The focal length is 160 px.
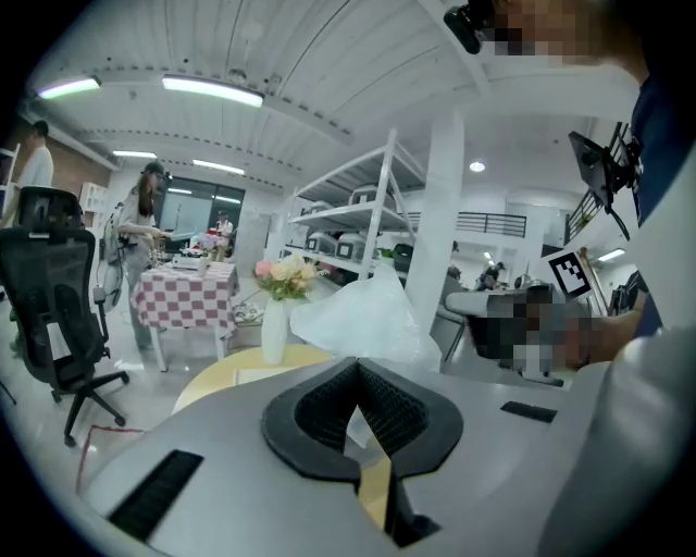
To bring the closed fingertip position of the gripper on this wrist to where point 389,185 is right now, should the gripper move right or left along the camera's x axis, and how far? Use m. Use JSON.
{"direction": "right", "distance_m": 0.384}

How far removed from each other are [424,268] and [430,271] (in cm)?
4.8

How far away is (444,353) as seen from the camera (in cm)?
156.8

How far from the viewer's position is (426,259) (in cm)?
117.2

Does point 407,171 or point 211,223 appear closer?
point 407,171

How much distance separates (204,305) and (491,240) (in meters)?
7.451

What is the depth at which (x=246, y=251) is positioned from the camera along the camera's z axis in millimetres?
4270

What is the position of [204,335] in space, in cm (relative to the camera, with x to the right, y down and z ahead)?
(-161.8, 65.0, 141.5)

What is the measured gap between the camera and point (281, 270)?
14.03 inches

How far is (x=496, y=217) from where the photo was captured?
4686 mm

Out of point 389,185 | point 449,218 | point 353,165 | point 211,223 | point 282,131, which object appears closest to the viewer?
point 449,218

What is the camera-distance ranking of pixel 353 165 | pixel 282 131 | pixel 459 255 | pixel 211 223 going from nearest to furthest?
pixel 353 165, pixel 282 131, pixel 211 223, pixel 459 255

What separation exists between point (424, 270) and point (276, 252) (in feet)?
15.038

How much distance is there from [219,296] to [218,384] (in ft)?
2.762

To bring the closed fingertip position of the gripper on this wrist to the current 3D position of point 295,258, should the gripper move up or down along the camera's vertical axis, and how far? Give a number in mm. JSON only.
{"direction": "up", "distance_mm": 99}

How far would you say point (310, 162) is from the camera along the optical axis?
3060 millimetres

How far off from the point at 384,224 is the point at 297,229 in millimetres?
4549

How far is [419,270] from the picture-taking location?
120.6 centimetres

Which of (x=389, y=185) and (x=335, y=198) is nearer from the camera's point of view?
(x=389, y=185)

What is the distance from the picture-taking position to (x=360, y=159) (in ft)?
3.746

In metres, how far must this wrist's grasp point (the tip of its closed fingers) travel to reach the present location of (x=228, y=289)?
1.227

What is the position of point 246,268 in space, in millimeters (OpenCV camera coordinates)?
(-3064, -261, 4347)

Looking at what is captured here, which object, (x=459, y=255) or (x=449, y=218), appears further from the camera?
(x=459, y=255)

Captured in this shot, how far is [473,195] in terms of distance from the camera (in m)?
4.927

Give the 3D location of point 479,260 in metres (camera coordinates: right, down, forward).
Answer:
(4.853, -0.628, 5.326)

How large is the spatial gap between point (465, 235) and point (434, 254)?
5874mm

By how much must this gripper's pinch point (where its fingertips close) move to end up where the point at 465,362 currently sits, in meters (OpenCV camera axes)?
(1.193, 0.846, 1.295)
